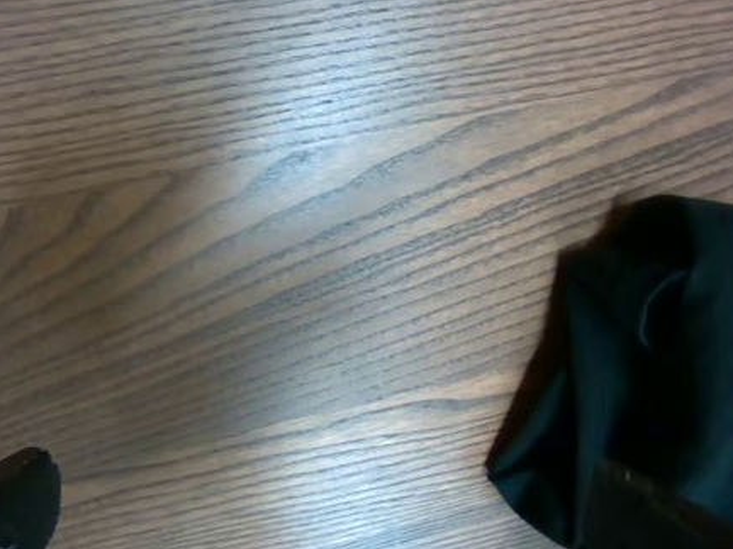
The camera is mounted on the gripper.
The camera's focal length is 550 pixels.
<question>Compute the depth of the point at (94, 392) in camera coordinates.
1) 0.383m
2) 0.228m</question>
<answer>2) 0.228m</answer>
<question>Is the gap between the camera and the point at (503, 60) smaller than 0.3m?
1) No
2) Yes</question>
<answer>2) Yes</answer>
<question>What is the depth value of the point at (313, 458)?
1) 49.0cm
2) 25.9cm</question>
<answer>2) 25.9cm</answer>
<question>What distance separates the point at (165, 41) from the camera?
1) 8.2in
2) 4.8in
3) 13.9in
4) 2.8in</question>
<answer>1) 8.2in</answer>
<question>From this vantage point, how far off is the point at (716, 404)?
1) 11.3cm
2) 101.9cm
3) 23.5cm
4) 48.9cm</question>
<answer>3) 23.5cm</answer>
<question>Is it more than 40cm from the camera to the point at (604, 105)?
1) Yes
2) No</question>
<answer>2) No</answer>
